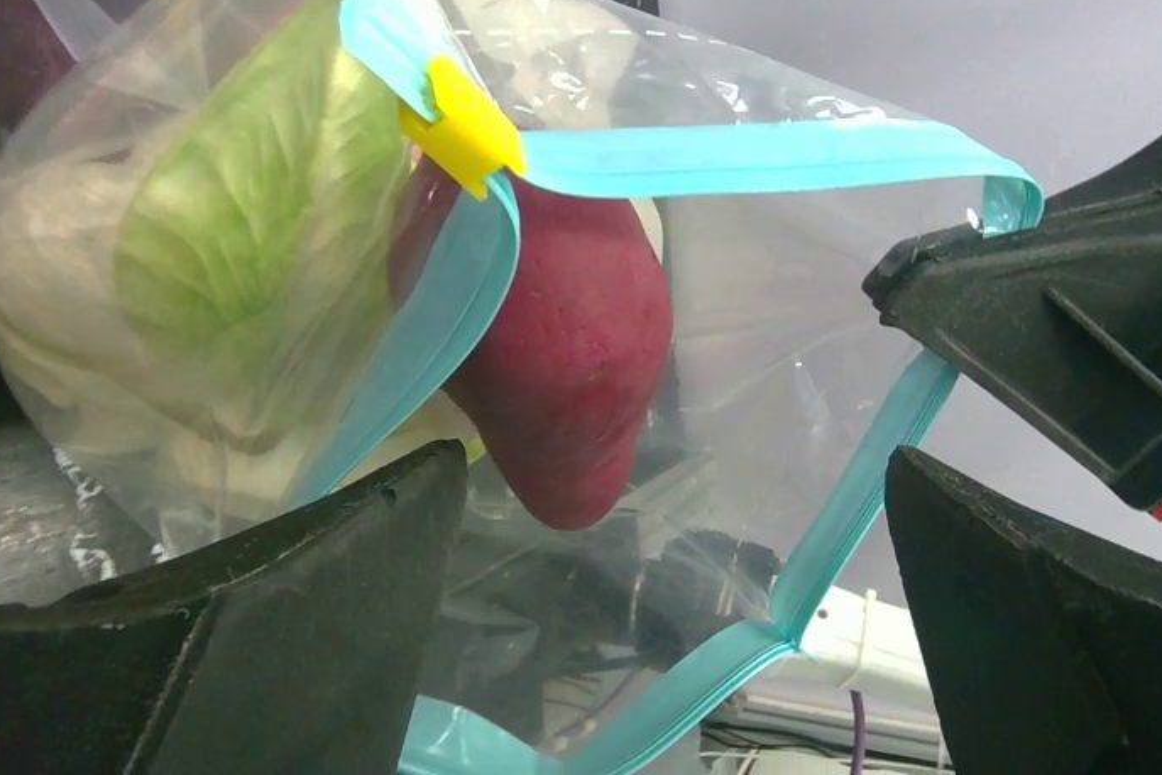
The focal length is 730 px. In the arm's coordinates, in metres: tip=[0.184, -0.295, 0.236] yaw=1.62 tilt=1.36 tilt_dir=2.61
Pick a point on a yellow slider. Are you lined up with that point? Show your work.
Yellow slider: at (462, 124)
Where the gripper would land if it went straight down: (25, 450)
Error right in the image ≈ -0.059 m (as if seen from straight overhead; perspective puts the point's pixel right of the landing spot)
Error up in the image ≈ 0.049 m
Image right, in the arm's axes = (cos(yaw), sin(yaw)) = (cos(1.62), sin(1.62)) = (-0.049, 0.999)
Image up, in the arm's axes = (-sin(yaw), cos(yaw)) = (-0.999, -0.049)
Move = error right * image right + error up * image up = -0.059 * (-0.049, 0.999) + 0.049 * (-0.999, -0.049) = (-0.046, -0.061) m
Goal = tip + move = (0.184, -0.295) + (-0.046, -0.061) = (0.138, -0.356) m
Length of the move = sqrt((-0.046)^2 + (-0.061)^2) = 0.076 m
Lined up (within 0.02 m)? 0.076 >= 0.02, so no
